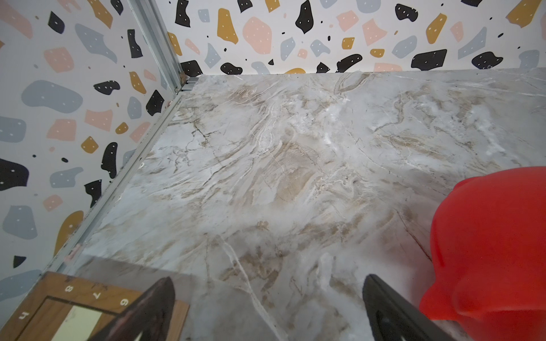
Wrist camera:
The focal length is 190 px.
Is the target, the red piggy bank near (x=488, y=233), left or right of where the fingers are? right
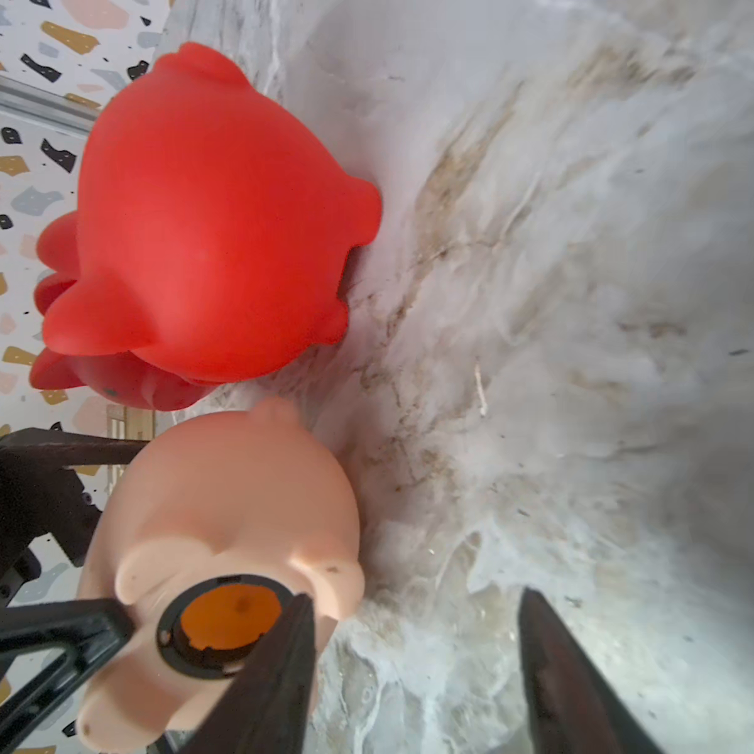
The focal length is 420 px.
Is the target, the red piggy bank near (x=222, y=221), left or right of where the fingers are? left
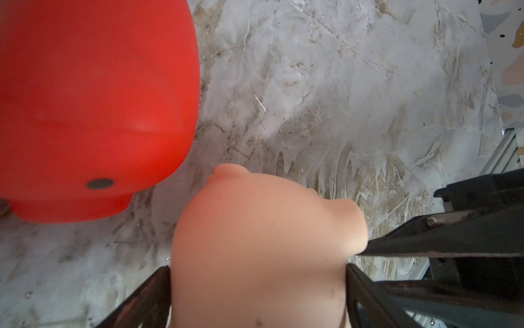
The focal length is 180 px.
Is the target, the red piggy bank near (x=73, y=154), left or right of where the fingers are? left
